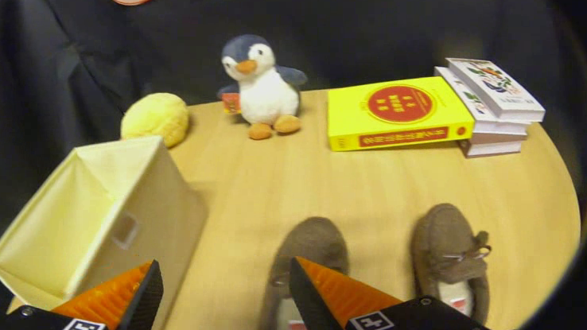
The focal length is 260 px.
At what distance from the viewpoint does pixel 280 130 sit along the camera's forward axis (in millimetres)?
513

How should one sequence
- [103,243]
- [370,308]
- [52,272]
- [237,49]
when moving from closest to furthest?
1. [370,308]
2. [103,243]
3. [52,272]
4. [237,49]

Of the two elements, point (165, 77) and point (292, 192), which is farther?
point (165, 77)

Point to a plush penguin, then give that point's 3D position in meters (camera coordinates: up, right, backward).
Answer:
[263,88], at (0.168, -0.052, -0.480)

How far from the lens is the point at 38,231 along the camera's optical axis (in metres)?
0.234

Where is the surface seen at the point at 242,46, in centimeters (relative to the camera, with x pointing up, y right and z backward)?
(24.9, -8.2, -42.7)

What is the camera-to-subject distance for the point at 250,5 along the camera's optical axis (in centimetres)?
54.8

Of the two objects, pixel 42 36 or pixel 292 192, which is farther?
pixel 42 36

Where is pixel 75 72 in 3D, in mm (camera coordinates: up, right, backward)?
(403, -774, -655)

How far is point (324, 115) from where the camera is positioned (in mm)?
554

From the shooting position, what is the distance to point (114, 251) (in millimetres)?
191

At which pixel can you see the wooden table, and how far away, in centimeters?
[263, 180], 44.1 centimeters

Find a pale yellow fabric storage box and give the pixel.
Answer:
[104,219]

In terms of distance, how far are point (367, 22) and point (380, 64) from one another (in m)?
0.133

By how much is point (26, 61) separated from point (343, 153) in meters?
1.096

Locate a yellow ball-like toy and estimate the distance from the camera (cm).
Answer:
(156, 118), 48.7 cm

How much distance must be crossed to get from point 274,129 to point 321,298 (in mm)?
467

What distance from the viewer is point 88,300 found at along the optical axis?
7.3 centimetres

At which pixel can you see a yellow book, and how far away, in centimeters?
(397, 112), 44.0 centimeters

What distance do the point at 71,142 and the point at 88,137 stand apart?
0.078 m

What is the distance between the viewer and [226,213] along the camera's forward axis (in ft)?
1.291

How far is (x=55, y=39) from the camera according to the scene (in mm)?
546
